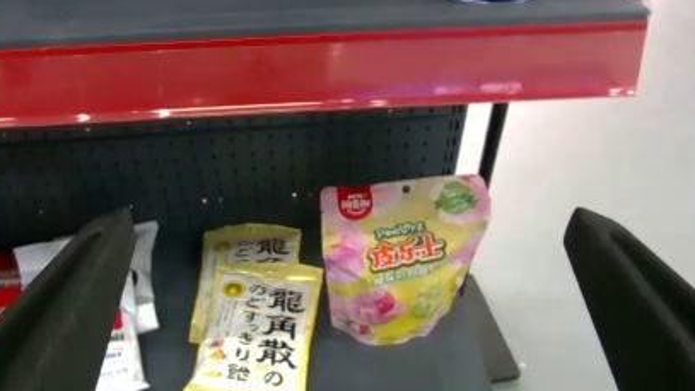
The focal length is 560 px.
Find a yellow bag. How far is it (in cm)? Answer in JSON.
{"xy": [255, 349], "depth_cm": 62.7}
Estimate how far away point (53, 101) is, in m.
0.301
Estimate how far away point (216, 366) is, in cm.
61.3
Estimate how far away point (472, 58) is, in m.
0.307
